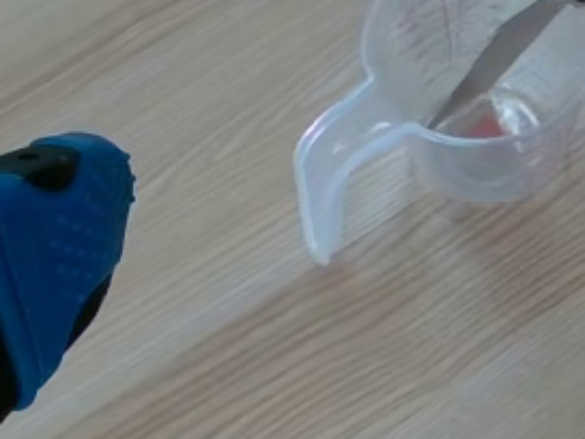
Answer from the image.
How far from the camera would you say the spot at <469, 242> is?
=> about 38.1 centimetres
How far is the spot at <371, 63> to the spot at <63, 85>?
=> about 20.4 centimetres
What distance separates the spot at <63, 85> from the camera?
=> about 46.7 centimetres
Work out which of the spot at <26, 338> and the spot at <371, 63> is closer to the camera.
=> the spot at <26, 338>
